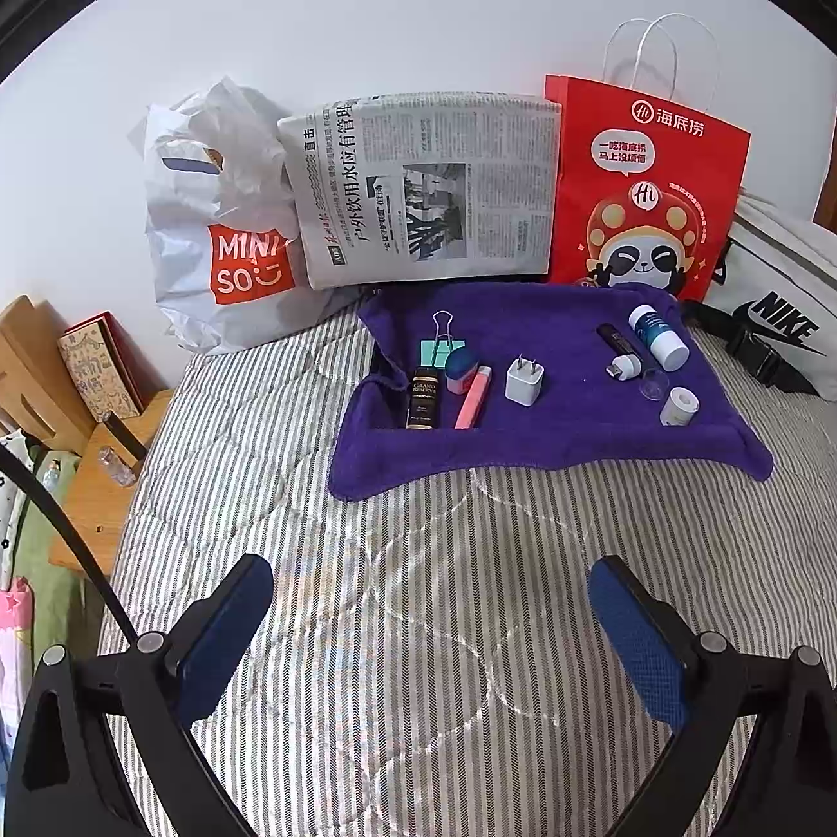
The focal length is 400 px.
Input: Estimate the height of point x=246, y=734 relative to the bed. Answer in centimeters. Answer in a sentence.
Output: Relative to the bed, the height of point x=246, y=734 is 0.0 centimeters.
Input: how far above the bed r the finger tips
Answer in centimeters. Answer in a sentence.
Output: To bring its tips level with the bed, the hand must descend 13.6 centimeters.
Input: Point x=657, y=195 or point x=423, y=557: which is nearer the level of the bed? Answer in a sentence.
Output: Of point x=657, y=195 and point x=423, y=557, point x=423, y=557 is lower.
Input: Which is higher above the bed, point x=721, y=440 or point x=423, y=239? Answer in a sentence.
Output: The one that's higher is point x=423, y=239.
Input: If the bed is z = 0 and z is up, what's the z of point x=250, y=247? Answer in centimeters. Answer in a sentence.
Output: Measured up from the bed, point x=250, y=247 is at 13.4 centimeters.
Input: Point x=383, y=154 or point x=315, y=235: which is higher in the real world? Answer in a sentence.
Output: Of point x=383, y=154 and point x=315, y=235, point x=383, y=154 is higher.
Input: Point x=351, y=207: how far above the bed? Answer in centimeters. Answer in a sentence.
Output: Point x=351, y=207 is 14.1 centimeters above the bed.
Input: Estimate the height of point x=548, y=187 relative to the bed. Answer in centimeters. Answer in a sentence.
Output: Relative to the bed, the height of point x=548, y=187 is 14.9 centimeters.
